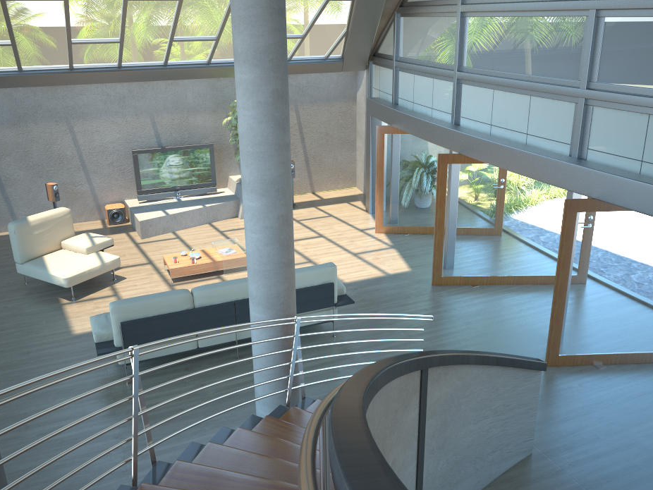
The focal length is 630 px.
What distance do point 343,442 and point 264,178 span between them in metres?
3.34

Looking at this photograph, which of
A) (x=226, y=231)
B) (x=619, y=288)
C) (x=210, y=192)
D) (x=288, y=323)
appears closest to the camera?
(x=288, y=323)

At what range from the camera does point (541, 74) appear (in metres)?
7.23

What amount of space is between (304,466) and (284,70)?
3488 mm

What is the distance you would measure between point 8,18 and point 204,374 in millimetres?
5622

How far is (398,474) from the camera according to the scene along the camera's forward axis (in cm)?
367

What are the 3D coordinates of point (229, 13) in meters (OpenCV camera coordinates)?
(-1.48, -3.55, 9.60)

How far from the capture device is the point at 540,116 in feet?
24.1

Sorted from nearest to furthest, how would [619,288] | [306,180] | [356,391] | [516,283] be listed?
[356,391] < [619,288] < [516,283] < [306,180]

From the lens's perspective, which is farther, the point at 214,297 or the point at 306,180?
the point at 306,180

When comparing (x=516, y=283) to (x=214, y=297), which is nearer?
(x=214, y=297)

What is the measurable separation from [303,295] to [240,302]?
0.77 metres

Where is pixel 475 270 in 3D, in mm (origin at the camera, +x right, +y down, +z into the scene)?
(2199, 374, 9186)

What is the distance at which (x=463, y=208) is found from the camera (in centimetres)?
887

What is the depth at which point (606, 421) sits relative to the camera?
20.0 ft

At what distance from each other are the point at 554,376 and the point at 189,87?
8.90m

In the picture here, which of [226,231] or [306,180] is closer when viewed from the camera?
[226,231]

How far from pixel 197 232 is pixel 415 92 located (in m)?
4.71

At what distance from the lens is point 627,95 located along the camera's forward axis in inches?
241

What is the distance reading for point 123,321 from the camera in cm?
669

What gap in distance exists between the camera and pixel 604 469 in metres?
5.46

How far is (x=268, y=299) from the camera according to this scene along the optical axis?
4.91 meters

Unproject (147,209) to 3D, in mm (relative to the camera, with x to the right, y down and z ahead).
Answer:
(-3426, -687, 11993)
